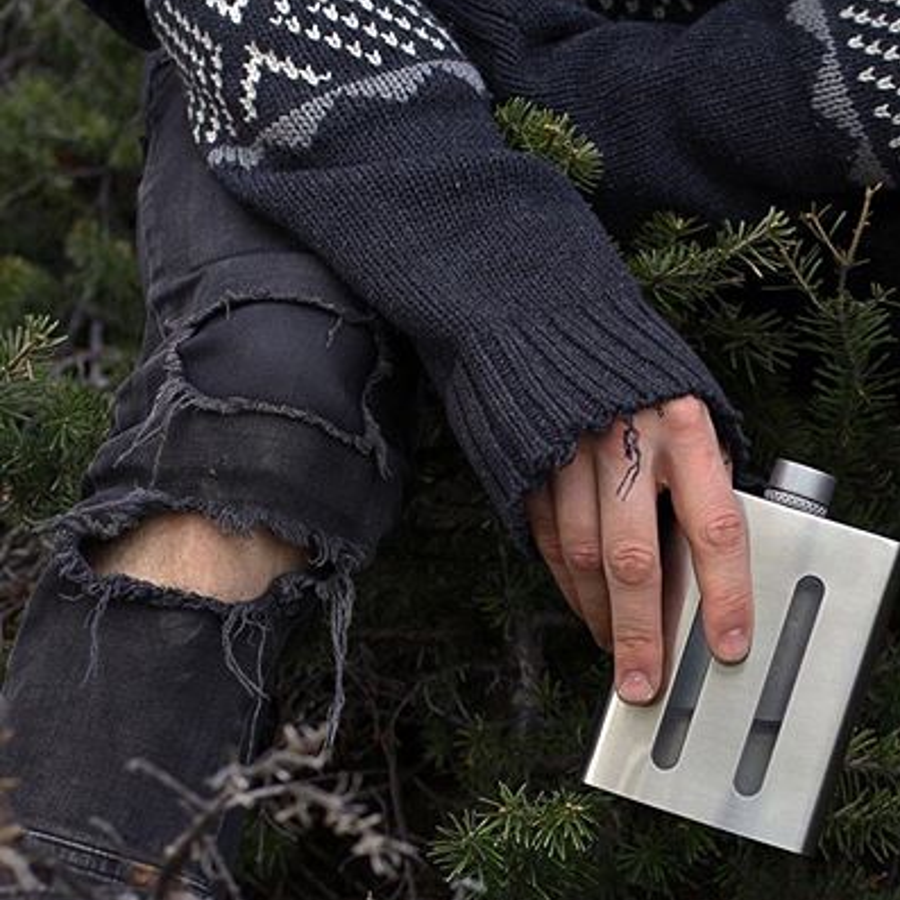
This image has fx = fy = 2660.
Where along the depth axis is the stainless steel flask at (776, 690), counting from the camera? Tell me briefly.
It's about 39.1 in away.
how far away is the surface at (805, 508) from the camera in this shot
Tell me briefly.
About 39.4 in.
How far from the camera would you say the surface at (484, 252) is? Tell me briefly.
39.8 in or so.
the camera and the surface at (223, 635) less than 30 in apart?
no
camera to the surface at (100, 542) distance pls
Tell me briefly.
Roughly 39.7 in.
